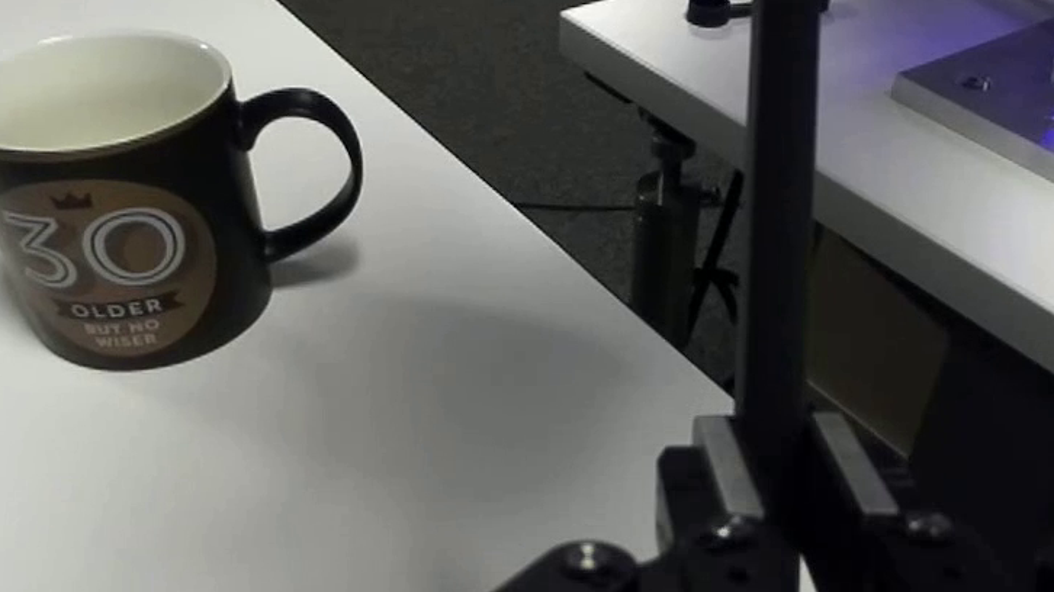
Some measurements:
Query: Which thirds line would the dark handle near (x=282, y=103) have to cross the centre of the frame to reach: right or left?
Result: right
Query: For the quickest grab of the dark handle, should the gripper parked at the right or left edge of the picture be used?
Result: left
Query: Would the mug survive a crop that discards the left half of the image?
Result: no
